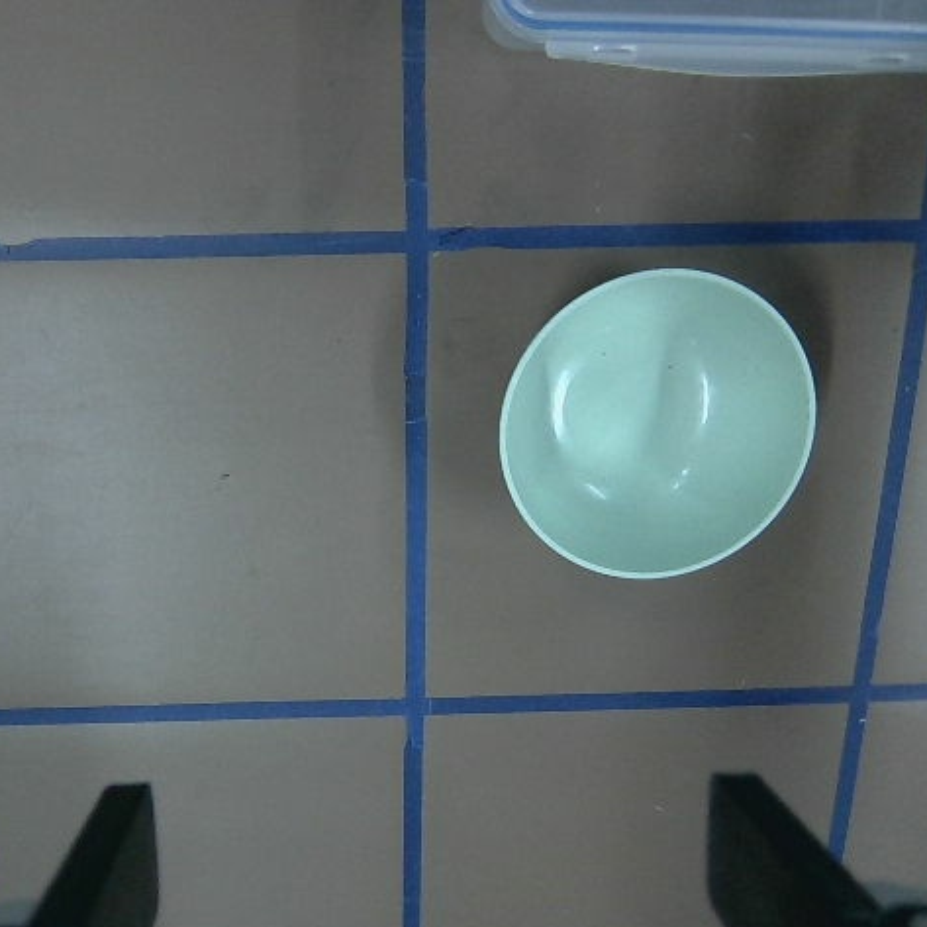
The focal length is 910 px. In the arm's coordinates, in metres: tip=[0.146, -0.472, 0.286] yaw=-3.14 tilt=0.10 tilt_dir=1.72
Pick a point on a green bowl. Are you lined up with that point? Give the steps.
Green bowl: at (657, 426)
Going straight down, the gripper lands at: (375, 465)
Error right in the image ≈ 0.137 m
Error up in the image ≈ 0.017 m
Image right, in the arm's axes = (cos(yaw), sin(yaw)) = (cos(-3.14), sin(-3.14)) = (-1.000, -0.002)
Image up, in the arm's axes = (-sin(yaw), cos(yaw)) = (0.002, -1.000)
Move = error right × image right + error up × image up = 0.137 × (-1.000, -0.002) + 0.017 × (0.002, -1.000) = (-0.137, -0.017) m
Target = tip + move = (0.146, -0.472) + (-0.137, -0.017) = (0.009, -0.489) m
Distance to move = √((-0.137)² + (-0.017)²) = 0.138 m
Lined up (within 0.02 m)? 0.138 ≥ 0.02, so no
